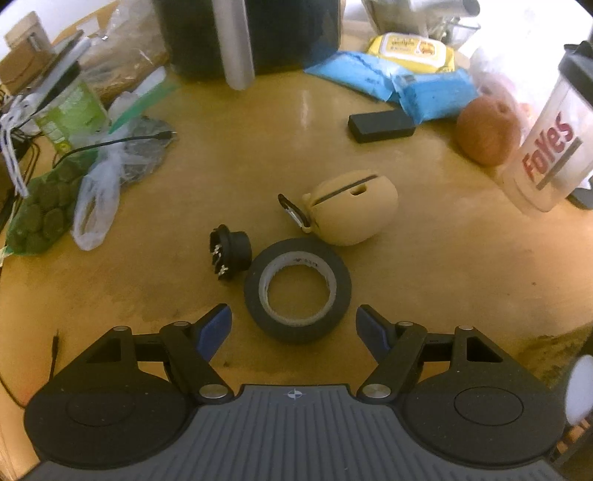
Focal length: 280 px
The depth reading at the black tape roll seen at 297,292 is 199 millimetres.
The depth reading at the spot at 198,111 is 297 millimetres.
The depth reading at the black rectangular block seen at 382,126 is 251 millimetres.
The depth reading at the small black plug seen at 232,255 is 184 millimetres.
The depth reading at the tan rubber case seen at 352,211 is 180 millimetres.
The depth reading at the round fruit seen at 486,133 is 210 millimetres.
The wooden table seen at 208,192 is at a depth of 242 millimetres.
